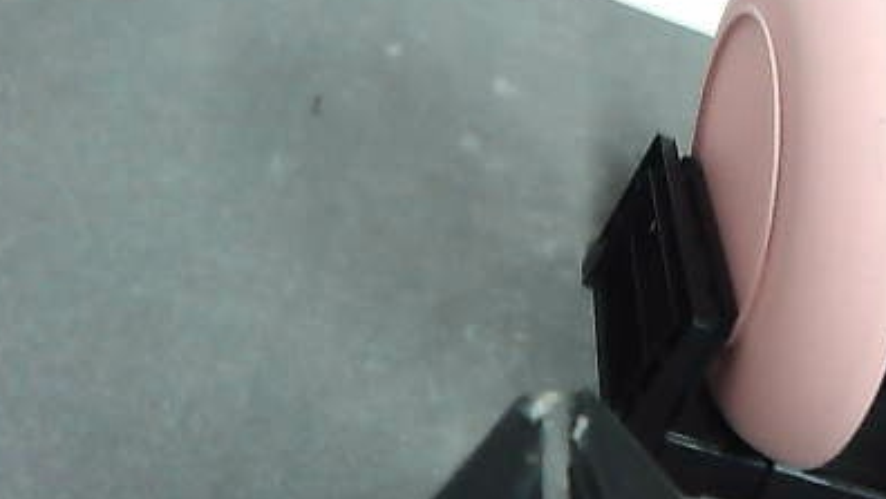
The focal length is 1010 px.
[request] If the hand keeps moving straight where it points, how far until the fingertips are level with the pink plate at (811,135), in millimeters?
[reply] 172 millimeters
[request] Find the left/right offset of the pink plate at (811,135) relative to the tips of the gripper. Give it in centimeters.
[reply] Right 7.2 centimeters
